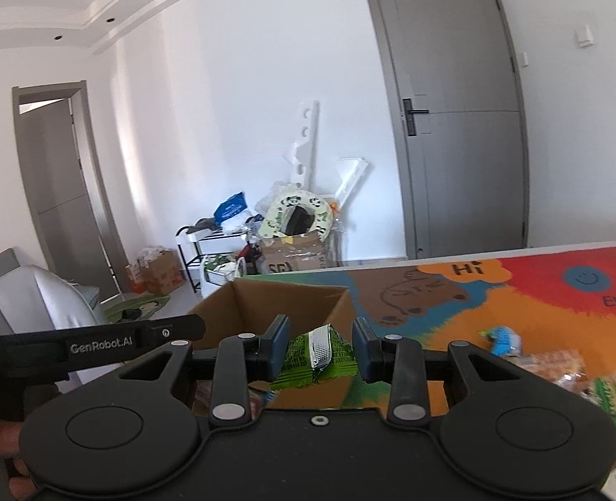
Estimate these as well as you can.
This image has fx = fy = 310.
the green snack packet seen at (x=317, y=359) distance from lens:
12 centimeters
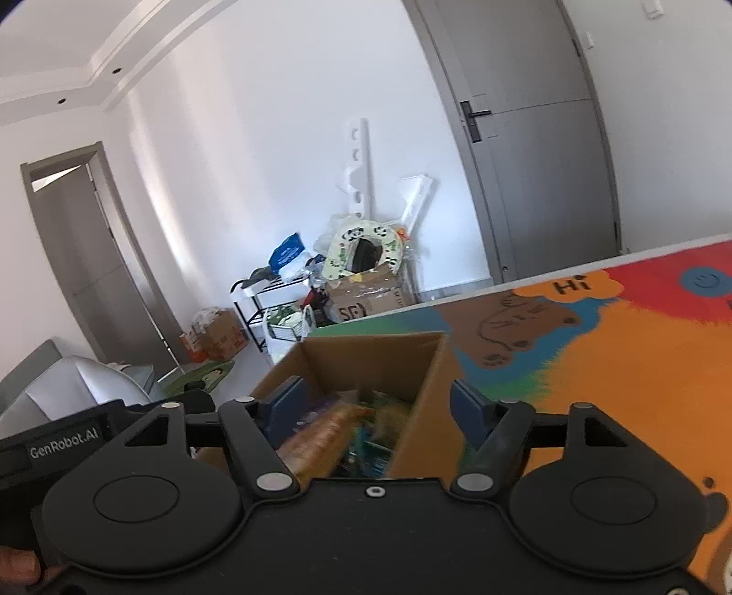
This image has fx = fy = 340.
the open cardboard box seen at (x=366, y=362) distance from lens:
32 centimeters
